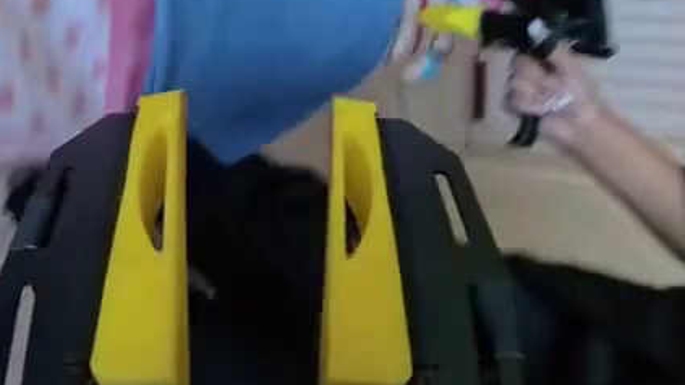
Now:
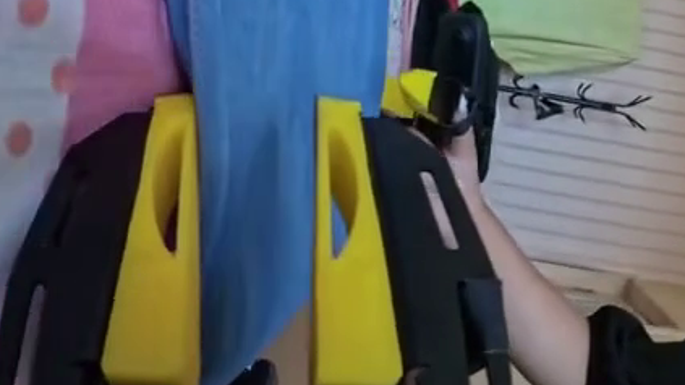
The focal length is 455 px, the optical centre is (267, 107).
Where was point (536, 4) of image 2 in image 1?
out of view
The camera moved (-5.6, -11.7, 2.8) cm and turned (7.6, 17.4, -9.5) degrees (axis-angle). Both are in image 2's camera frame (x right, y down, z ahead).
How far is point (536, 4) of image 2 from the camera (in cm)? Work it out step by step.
In image 1: out of view, so can't triangulate
Estimated depth ~ 188.4 cm
